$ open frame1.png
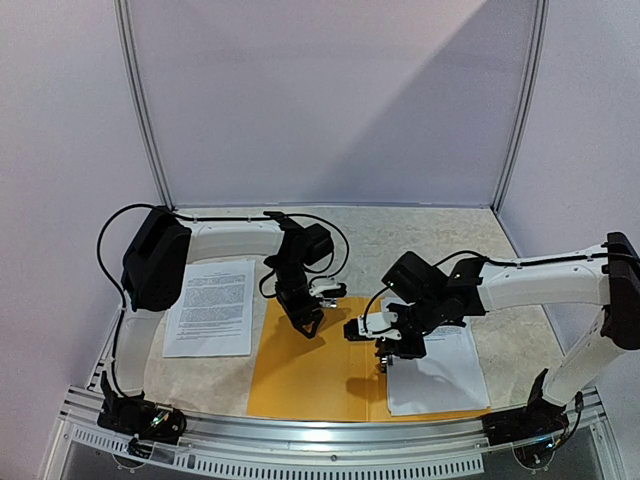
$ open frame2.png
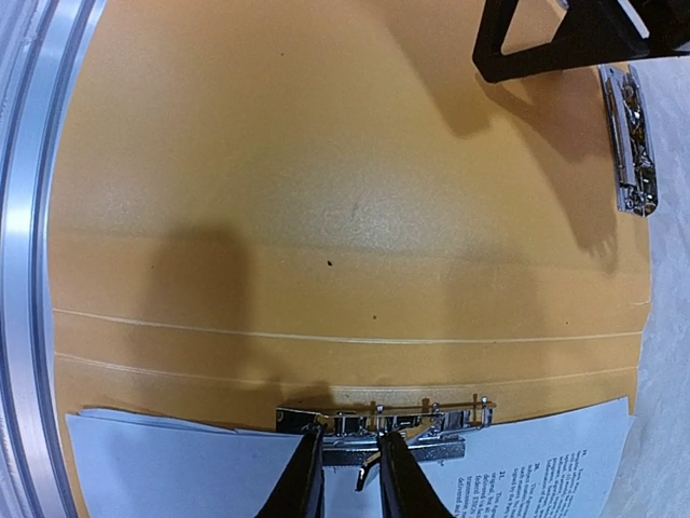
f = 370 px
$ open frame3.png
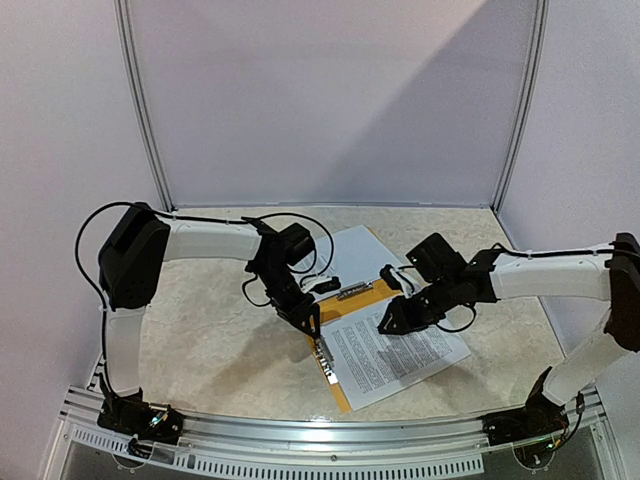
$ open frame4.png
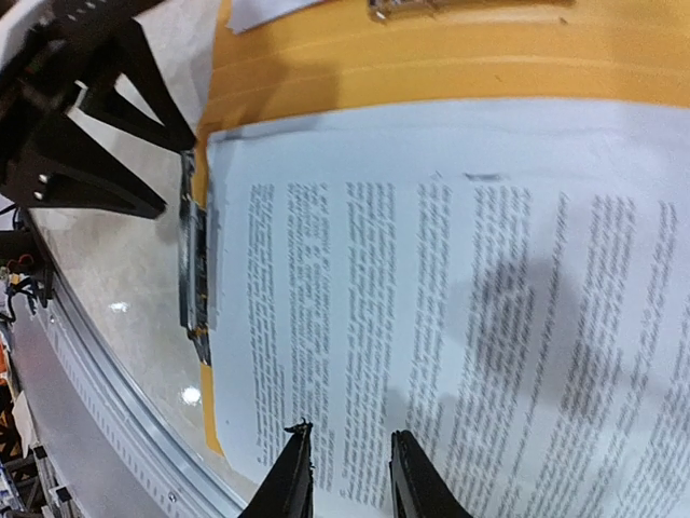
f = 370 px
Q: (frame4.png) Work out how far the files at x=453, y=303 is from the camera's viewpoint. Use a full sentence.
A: The depth of the files at x=453, y=303 is 13.9 centimeters.
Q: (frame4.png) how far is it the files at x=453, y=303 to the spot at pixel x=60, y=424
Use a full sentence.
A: The files at x=453, y=303 and the spot at pixel x=60, y=424 sit about 60.3 centimeters from each other.
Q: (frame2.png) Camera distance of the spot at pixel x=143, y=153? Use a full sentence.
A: From the lens, the spot at pixel x=143, y=153 is about 13.4 centimeters away.
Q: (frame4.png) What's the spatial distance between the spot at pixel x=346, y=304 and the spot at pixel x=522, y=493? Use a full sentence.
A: The straight-line distance between the spot at pixel x=346, y=304 and the spot at pixel x=522, y=493 is 12.1 centimeters.
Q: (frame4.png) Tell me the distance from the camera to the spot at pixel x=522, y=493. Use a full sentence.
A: The range from the camera to the spot at pixel x=522, y=493 is 12.9 centimeters.
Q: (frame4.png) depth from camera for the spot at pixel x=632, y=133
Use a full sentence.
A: The distance from the camera to the spot at pixel x=632, y=133 is 10.3 centimeters.
